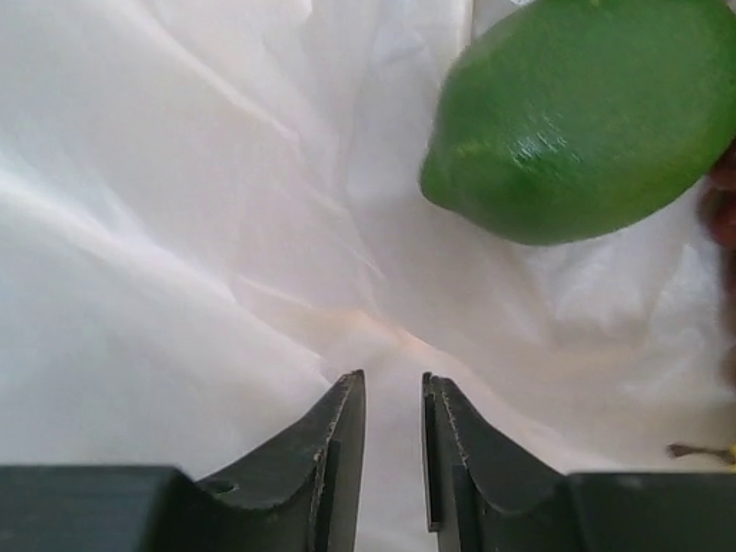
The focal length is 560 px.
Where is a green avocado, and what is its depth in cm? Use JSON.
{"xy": [591, 107], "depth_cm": 13.4}
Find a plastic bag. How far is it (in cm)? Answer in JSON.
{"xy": [191, 228], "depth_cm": 19.8}
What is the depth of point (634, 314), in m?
0.195
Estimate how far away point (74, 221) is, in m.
0.199
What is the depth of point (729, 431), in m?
0.203
